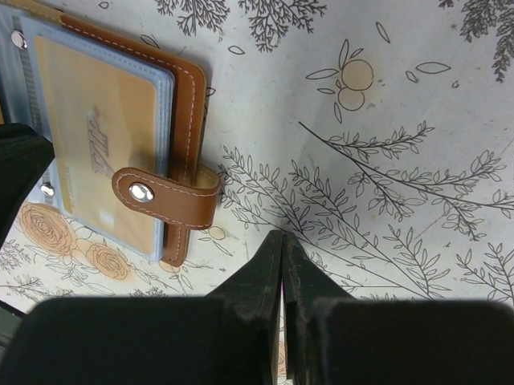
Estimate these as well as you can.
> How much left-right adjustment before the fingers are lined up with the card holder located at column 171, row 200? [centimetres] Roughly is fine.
Something like 4 cm to the left.
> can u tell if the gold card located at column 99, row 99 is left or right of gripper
For the gold card located at column 99, row 99, it's left.
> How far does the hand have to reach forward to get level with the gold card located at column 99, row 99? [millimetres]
Close to 29 mm.
